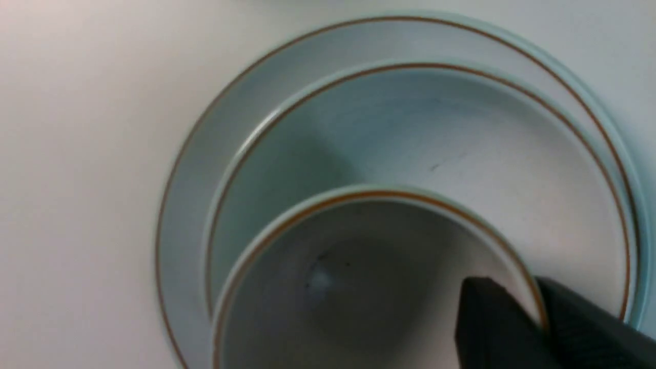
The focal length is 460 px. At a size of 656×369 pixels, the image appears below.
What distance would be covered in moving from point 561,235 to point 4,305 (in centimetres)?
24.2

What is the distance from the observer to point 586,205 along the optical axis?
0.178 meters

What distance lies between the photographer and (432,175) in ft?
0.599

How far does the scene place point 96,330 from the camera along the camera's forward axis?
20.7 cm

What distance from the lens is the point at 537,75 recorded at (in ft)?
0.600

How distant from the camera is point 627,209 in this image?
7.10 inches

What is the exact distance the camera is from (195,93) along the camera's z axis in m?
0.200

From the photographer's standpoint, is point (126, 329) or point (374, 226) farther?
point (126, 329)

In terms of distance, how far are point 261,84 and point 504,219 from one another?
0.111 m

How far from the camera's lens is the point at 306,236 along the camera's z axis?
0.589ft

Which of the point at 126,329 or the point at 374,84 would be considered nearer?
the point at 374,84

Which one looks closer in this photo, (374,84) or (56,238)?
(374,84)

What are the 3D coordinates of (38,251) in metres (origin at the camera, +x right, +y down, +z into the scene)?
(-0.133, 0.026, 0.208)

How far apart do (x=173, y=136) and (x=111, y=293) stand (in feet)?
0.245

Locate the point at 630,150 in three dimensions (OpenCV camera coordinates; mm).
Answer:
(117, -17, 186)

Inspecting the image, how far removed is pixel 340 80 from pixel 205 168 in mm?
67

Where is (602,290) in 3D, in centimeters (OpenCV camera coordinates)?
(10.2, 3.8, 18.1)

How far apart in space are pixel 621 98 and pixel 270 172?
143mm

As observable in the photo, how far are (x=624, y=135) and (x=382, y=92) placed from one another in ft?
0.325

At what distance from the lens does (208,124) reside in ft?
0.641

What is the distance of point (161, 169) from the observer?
20.1cm
